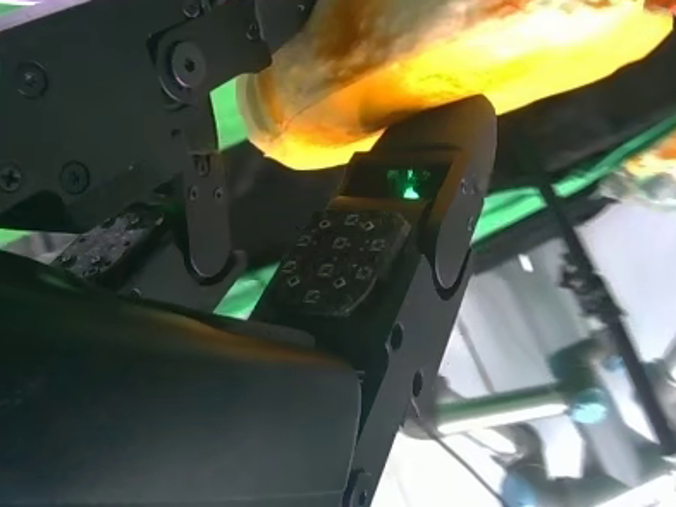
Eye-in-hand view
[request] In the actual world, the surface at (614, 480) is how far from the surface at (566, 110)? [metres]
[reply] 1.014 m
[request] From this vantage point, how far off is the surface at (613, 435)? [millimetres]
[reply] 1542 mm
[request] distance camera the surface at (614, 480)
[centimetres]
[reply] 153.5 cm
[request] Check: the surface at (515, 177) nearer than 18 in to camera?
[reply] no
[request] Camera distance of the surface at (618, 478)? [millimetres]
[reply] 1532 mm
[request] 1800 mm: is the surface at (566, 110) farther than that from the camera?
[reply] no
